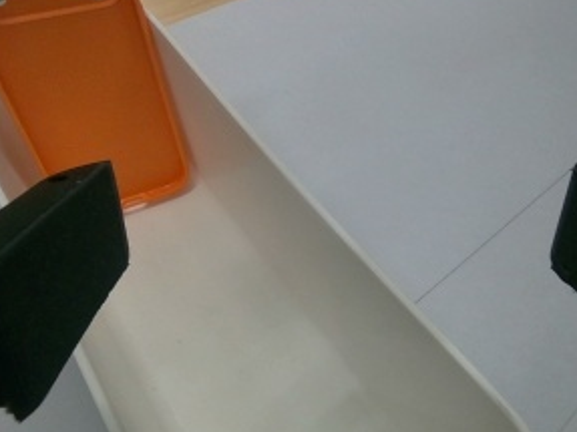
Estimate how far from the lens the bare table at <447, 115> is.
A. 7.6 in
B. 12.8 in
B. 12.8 in

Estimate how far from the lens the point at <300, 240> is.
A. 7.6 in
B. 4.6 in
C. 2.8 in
A. 7.6 in

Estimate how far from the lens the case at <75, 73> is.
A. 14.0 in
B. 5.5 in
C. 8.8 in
C. 8.8 in

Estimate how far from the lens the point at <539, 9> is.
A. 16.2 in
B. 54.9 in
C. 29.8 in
A. 16.2 in

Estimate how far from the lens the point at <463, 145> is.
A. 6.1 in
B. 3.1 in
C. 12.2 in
C. 12.2 in

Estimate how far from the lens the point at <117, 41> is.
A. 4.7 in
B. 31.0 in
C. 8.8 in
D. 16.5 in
C. 8.8 in

